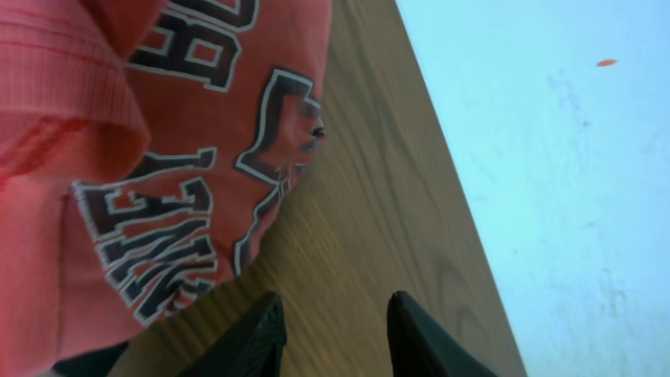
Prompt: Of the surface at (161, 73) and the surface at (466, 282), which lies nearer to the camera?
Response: The surface at (161, 73).

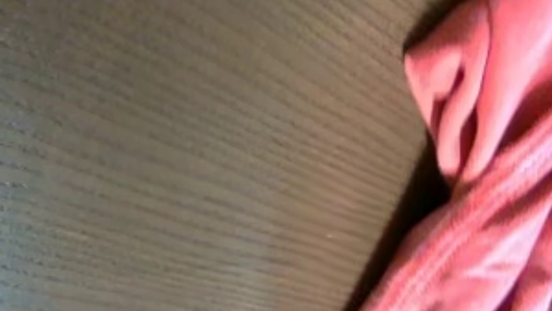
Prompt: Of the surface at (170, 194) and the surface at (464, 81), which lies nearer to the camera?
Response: The surface at (170, 194).

